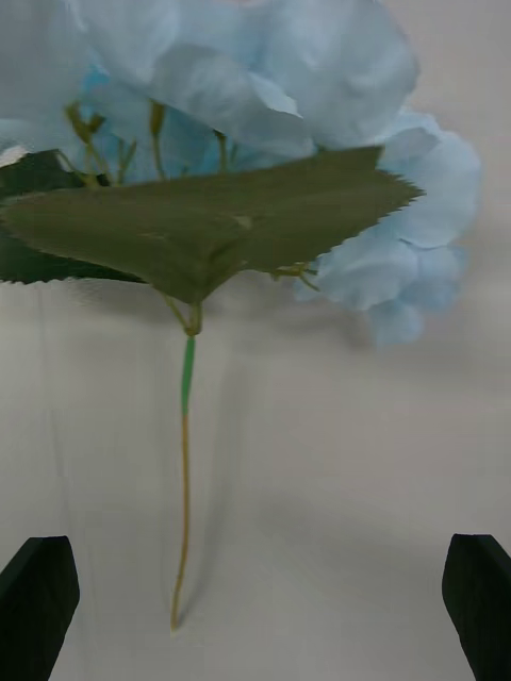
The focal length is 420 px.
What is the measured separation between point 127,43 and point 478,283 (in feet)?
0.491

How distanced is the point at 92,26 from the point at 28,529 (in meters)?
0.260

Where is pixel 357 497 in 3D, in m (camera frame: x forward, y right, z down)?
(0.195, 0.050, 0.073)

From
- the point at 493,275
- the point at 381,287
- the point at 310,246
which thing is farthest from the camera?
the point at 493,275

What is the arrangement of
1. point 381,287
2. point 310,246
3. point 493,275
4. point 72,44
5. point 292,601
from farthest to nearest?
point 292,601, point 493,275, point 381,287, point 310,246, point 72,44

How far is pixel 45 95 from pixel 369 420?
16.6 cm

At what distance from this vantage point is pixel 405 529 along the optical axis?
19.2 cm

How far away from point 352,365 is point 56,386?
0.509 feet

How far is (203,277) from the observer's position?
0.118 m

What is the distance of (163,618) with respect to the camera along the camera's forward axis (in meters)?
0.233

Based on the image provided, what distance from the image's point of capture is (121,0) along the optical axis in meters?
0.077

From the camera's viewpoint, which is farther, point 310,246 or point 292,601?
point 292,601

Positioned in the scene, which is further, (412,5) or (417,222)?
(412,5)

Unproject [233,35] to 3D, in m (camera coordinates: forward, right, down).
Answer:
(0.079, -0.003, -0.059)

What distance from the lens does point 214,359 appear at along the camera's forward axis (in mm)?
200

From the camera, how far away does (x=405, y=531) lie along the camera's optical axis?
192mm

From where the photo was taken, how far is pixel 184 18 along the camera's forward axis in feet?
0.253

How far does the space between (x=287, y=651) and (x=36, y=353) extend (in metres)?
0.207

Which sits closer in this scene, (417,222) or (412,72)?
(412,72)

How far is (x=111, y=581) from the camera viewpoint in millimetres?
238

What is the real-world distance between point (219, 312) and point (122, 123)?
10.2 cm

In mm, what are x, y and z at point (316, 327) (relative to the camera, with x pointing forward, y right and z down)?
(187, 30, -7)

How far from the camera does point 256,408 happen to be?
200 millimetres
